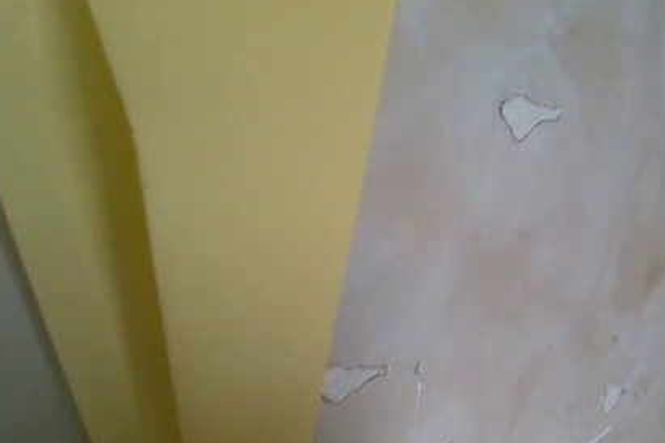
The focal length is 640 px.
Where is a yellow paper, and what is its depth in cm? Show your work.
Pixel: (7, 5)
Endpoints: (28, 274), (146, 231)
Apparent size = √((146 - 28)² + (274 - 231)²) = 126 px
Real size ≈ 1.1 cm
Distance from the camera = focal length × real size / apparent size = 640 × 1.1 / 126 = 5.6 cm
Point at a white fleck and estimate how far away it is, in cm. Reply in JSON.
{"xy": [521, 112], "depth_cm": 10.2}
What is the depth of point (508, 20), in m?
0.096
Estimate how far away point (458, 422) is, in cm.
10.6
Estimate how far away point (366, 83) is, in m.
0.079
